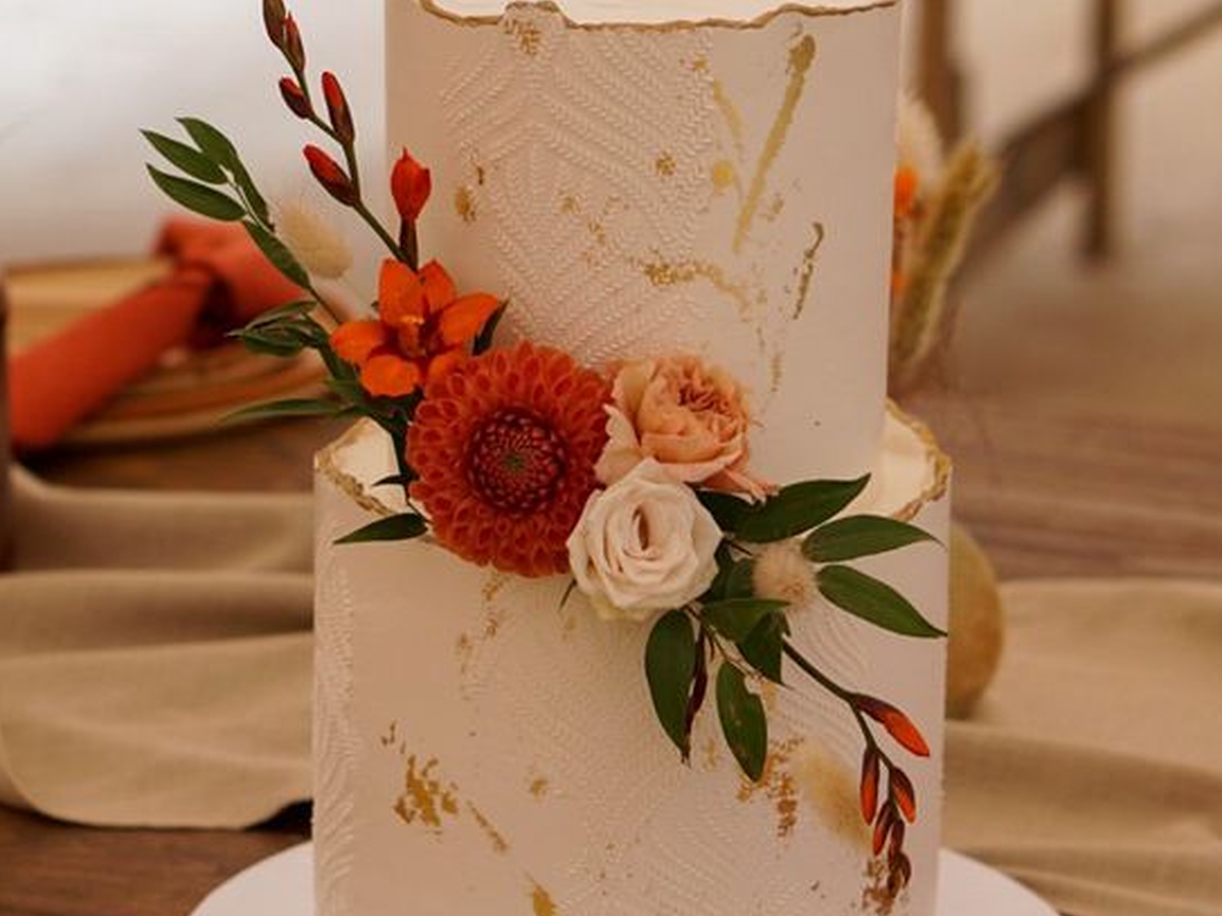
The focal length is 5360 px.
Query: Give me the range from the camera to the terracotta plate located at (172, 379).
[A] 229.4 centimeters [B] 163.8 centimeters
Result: A
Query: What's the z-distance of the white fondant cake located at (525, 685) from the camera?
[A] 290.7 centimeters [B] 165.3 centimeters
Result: B
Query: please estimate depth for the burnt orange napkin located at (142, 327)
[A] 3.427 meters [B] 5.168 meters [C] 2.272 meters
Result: C
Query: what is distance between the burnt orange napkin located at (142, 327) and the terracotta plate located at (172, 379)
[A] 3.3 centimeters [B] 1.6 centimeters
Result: A
